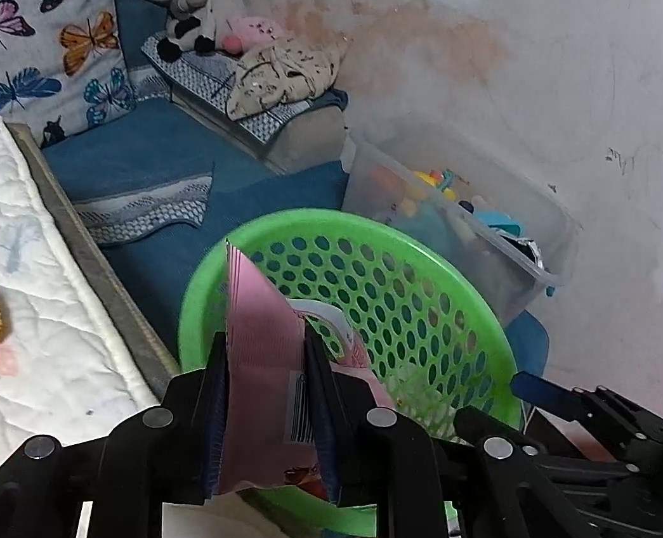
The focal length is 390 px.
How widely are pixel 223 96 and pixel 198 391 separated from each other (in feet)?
3.262

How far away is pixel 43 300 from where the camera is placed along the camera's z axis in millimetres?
206

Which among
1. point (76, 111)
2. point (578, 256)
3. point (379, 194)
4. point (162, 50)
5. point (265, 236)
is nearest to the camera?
point (265, 236)

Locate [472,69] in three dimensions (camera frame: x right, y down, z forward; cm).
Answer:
(32.4, -42.2, 73.4)

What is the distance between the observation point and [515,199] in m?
0.788

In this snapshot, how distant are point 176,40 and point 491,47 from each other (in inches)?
35.02

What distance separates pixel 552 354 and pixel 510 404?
0.727m

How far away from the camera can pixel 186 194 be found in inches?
30.25

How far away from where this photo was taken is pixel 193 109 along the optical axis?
104.8 centimetres

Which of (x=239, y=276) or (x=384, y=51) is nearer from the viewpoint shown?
(x=239, y=276)

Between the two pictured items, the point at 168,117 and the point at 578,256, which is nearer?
the point at 578,256

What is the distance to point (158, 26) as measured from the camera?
1.003 m

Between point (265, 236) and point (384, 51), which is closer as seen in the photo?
point (265, 236)

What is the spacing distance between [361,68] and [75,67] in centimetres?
76.7

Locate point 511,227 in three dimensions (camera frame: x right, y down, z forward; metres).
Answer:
(0.369, -0.079, 0.732)

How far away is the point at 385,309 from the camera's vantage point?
0.405 meters

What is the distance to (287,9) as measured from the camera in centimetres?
94.9

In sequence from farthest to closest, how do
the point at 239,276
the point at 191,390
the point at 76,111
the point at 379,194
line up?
the point at 76,111 → the point at 379,194 → the point at 239,276 → the point at 191,390

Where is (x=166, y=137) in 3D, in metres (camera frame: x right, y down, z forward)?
(-0.437, -0.357, 0.944)

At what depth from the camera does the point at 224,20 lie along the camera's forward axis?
931mm

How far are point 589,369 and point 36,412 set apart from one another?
3.447 ft

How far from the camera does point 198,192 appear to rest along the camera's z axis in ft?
2.566

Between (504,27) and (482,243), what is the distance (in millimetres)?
474
